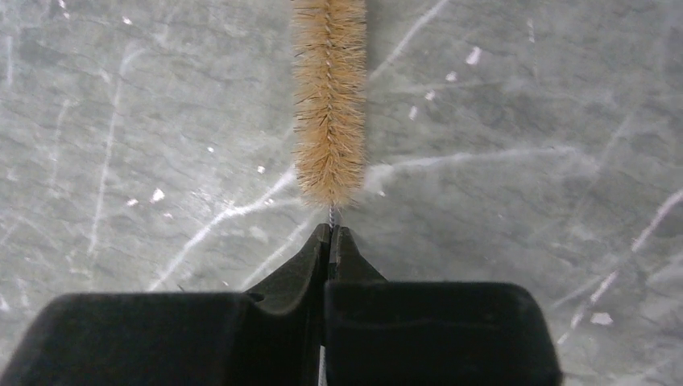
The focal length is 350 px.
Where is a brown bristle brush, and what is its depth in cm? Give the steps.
Position in the image: (328, 19)
Edge pixels: (296, 112), (363, 111)
Size in the image = √((363 - 296)² + (112 - 111)²) = 67 px
Physical size ≈ 2.7 cm
Depth = focal length × physical size / size in the image = 350 × 2.7 / 67 = 14.1 cm
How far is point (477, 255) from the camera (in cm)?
15.2
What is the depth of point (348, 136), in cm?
14.2
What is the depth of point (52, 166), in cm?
15.5
